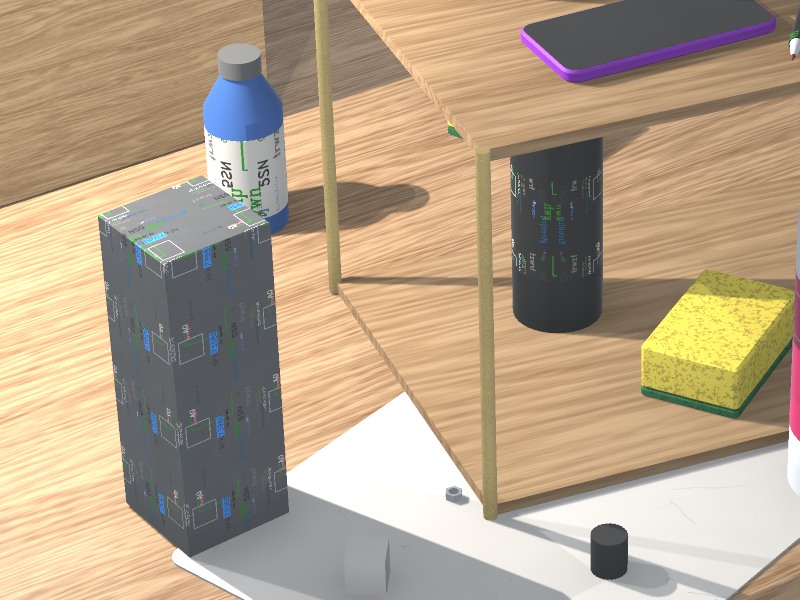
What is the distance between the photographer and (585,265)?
2.020 metres

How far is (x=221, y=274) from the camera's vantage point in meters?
1.779

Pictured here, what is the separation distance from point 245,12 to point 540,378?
1589 millimetres

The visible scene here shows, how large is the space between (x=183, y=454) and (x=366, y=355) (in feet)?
0.829

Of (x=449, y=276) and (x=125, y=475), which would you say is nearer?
(x=125, y=475)

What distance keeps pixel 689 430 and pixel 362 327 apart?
250mm

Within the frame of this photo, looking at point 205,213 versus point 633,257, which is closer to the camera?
point 205,213

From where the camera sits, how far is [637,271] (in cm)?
210.3

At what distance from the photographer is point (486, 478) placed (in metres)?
1.867

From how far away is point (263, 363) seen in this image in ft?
6.002

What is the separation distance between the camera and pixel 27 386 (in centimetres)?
202.7

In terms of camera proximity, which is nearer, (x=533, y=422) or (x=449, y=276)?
(x=533, y=422)

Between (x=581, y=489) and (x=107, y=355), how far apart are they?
351 mm

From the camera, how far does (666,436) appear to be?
6.358 ft

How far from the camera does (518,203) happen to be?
2.005 metres

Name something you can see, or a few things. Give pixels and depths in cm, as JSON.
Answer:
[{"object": "phone", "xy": [641, 34], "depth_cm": 184.4}, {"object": "cap", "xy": [609, 551], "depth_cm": 181.9}]

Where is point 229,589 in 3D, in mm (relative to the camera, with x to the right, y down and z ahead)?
(-101, 171, 1834)

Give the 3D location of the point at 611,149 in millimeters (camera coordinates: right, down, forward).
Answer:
(155, -110, 2264)
